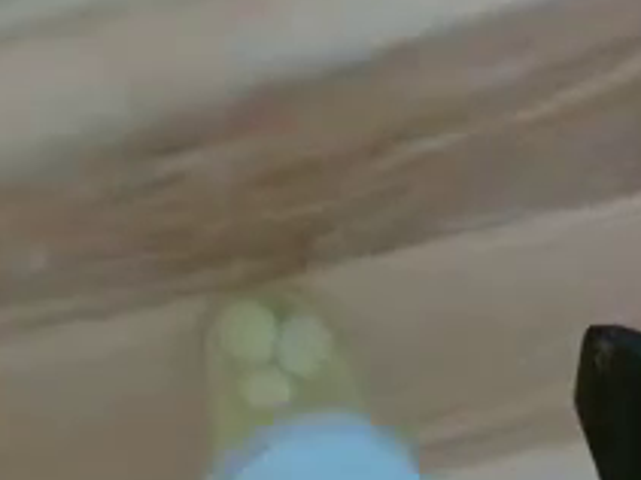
The distance from the camera to the spot at (47, 341) is 166 mm.
The distance between the lens and the spot at (80, 341) is 167 mm.
The camera's distance to the spot at (293, 226) comes out to 168 mm.
From the spot at (80, 341) to the spot at (159, 384) it is 16 mm.
The distance from the spot at (420, 113) to the spot at (98, 10) is 55 mm.
The camera is separated from the spot at (420, 113) by 166 mm.
